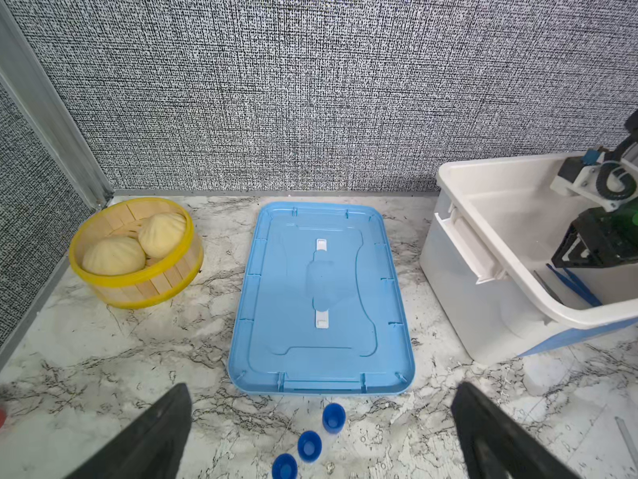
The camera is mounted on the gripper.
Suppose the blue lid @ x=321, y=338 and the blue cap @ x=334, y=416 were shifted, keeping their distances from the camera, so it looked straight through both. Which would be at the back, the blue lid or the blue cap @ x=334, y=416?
the blue lid

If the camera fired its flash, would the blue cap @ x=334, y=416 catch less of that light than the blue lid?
no

